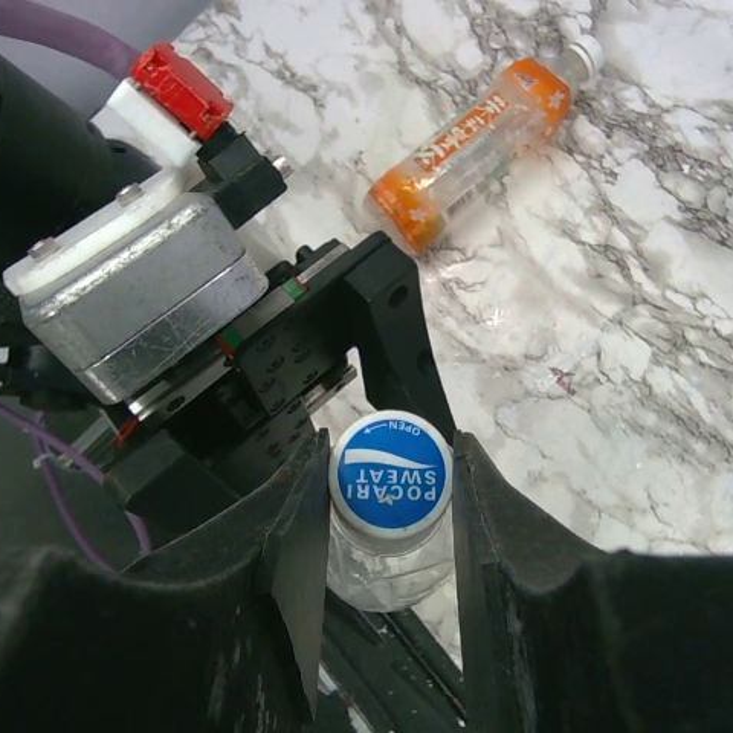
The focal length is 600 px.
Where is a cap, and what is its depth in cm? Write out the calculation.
Position in the image: (391, 458)
Opposite edges: (390, 411), (390, 538)
Span in the image = 538 - 411 = 127 px
Physical span ≈ 2.8 cm
Distance = focal length · physical span / span in the image = 600 · 2.8 / 127 = 13.2 cm
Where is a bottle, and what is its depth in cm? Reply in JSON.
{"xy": [435, 184], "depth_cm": 46.1}
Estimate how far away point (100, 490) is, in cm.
54.1
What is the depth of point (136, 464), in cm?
15.3
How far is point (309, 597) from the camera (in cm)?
8.8
